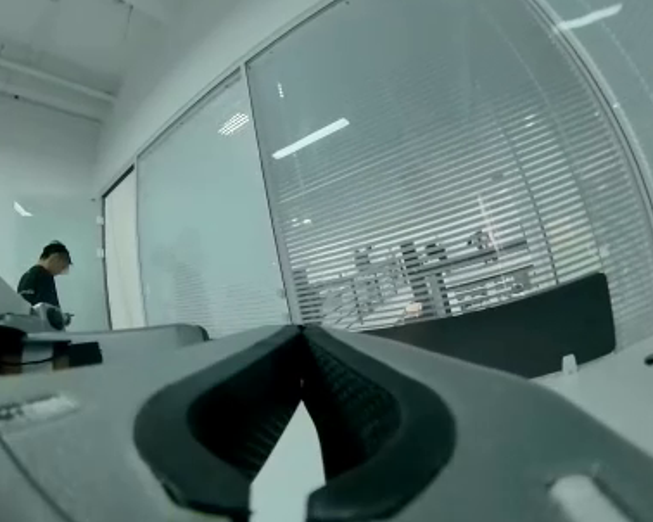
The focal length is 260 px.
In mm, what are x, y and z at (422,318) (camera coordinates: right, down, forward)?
(294, 184, 808)

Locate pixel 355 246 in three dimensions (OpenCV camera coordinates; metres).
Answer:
(0.097, -0.048, 0.894)

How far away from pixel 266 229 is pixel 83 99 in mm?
2883

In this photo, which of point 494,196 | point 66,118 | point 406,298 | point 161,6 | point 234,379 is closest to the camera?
point 234,379

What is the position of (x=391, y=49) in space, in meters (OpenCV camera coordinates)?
(0.259, -0.754, 0.740)

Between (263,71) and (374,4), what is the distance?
23.85 inches

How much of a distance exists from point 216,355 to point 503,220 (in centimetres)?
81.3

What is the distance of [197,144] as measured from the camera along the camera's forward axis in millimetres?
1260

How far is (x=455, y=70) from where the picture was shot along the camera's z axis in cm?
66.0

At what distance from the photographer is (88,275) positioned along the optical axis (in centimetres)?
194.4

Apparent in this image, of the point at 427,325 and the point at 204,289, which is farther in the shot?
the point at 204,289

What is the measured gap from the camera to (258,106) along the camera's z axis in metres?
1.036

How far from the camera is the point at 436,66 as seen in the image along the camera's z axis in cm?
68.5

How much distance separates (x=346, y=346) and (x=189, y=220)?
1456mm

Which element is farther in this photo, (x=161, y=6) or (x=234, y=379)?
(x=161, y=6)

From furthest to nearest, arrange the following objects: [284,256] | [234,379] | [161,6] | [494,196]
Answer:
[161,6] → [284,256] → [494,196] → [234,379]

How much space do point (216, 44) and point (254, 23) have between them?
1.043ft

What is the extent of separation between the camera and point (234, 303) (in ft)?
3.862

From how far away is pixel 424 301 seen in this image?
2.635 feet

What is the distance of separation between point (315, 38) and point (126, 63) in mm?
2283

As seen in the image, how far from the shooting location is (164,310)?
1.465 meters

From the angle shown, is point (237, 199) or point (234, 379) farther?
point (237, 199)

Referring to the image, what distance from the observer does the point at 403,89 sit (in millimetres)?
749
